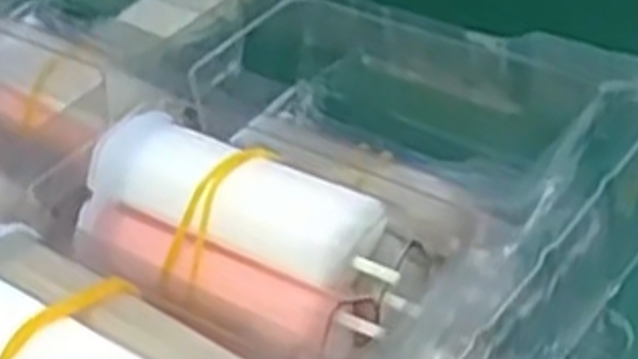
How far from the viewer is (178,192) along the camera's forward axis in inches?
9.34

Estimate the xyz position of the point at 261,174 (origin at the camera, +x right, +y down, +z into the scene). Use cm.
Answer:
(-1.1, -0.1, 22.7)

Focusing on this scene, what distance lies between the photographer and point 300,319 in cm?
21.6

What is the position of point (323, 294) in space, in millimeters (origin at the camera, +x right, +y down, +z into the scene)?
(1, 21, 215)

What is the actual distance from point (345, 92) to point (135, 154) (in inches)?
3.27

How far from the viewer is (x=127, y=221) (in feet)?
0.780

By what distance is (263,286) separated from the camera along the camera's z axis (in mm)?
221

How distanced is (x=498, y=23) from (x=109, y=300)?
36.93 inches

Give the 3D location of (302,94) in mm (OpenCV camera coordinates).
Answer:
(-4, -22, 309)

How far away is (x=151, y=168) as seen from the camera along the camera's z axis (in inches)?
9.37

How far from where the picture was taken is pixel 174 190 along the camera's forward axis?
0.778 feet

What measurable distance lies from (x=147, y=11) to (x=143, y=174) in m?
0.130

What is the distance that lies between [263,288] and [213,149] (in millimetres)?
34

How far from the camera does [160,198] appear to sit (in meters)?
0.237

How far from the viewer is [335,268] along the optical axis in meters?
0.215

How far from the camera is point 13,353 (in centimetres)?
19.3
